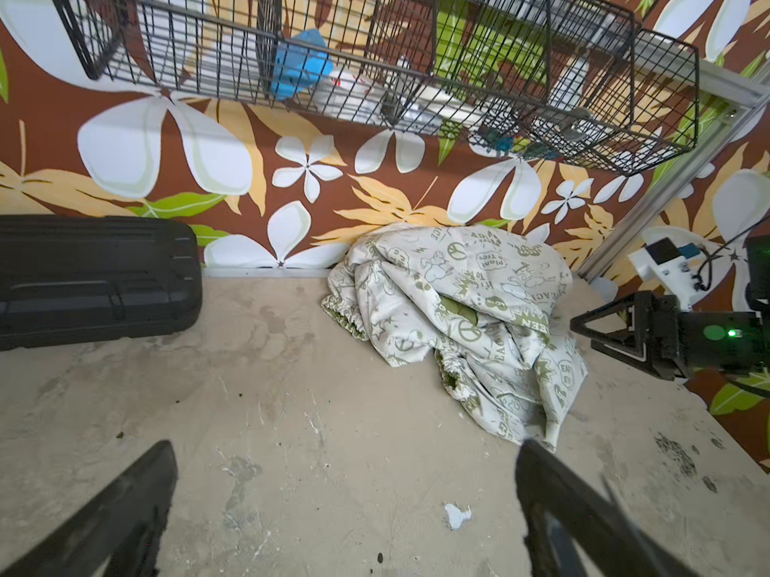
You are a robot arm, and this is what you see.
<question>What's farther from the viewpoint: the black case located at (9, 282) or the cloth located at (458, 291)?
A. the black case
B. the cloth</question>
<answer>B.</answer>
